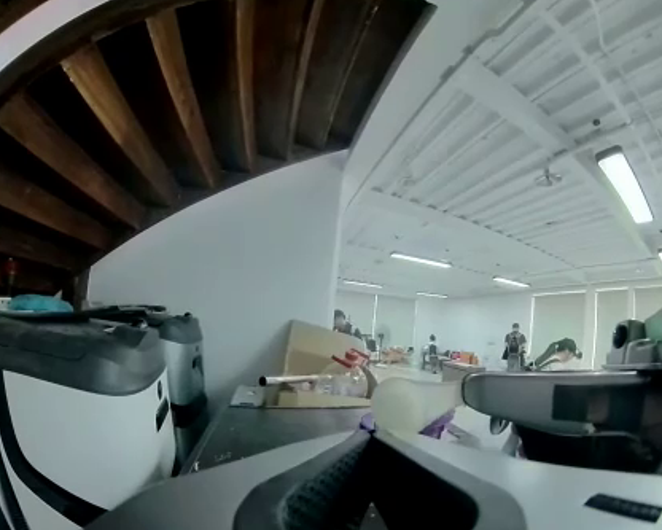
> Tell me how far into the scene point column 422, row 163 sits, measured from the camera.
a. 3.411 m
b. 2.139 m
b. 2.139 m
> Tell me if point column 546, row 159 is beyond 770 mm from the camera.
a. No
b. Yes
b. Yes
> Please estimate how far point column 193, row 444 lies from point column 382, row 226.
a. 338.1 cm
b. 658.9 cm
a. 338.1 cm
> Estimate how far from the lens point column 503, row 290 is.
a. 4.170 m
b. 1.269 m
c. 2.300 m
a. 4.170 m
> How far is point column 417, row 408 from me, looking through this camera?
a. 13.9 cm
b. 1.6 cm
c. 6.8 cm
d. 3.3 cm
a. 13.9 cm
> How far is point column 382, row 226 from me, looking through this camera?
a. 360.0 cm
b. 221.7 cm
a. 360.0 cm
